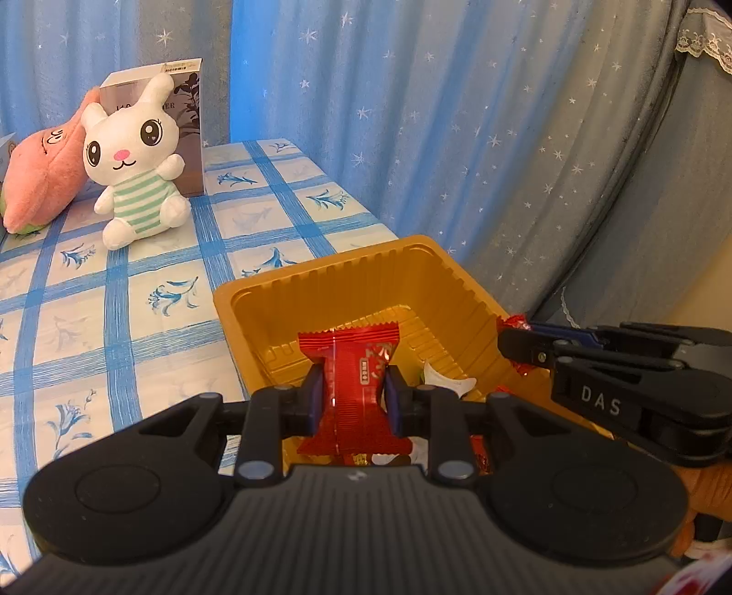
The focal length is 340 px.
Taking depth into account, the surface at (144, 107) and the surface at (178, 29) are 0.243 metres apart.
Taking depth into account, the surface at (586, 393) and the surface at (209, 207) are 0.442 metres apart.
Taking depth into account, the surface at (324, 202) and the surface at (590, 185) are 0.884 metres apart.
When the surface at (586, 393) and the surface at (178, 29) are compared by camera distance, the farther is the surface at (178, 29).
Along the depth axis, the surface at (144, 107) lies beyond the surface at (350, 346) by 0.129 metres.
